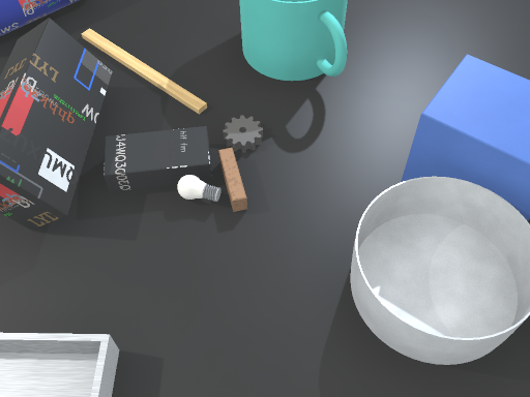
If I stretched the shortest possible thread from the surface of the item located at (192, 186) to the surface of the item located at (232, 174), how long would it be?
0.6 centimeters
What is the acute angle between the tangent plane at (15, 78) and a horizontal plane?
34°
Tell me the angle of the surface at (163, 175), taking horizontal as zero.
90°
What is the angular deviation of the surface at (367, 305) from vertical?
2°
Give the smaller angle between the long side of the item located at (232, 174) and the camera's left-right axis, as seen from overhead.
76°
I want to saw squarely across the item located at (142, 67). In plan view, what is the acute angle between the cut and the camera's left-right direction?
48°
